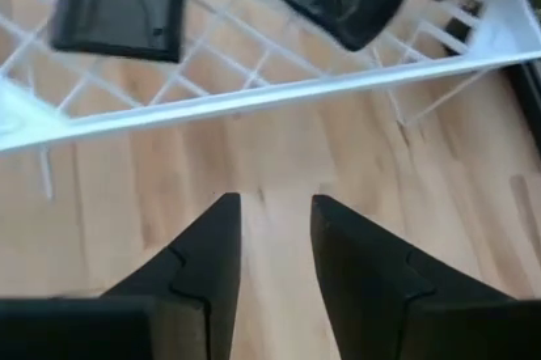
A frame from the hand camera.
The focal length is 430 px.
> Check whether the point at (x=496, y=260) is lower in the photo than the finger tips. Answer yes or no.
Yes.
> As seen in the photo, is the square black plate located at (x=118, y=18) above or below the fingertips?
Above.
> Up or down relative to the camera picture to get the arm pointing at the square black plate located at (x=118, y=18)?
Up.
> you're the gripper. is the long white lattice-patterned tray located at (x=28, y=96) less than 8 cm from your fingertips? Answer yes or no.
No.
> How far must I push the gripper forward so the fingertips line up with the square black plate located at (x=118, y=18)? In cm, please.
11.5 cm.
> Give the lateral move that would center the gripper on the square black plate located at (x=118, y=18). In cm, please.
Left: 7.0 cm.
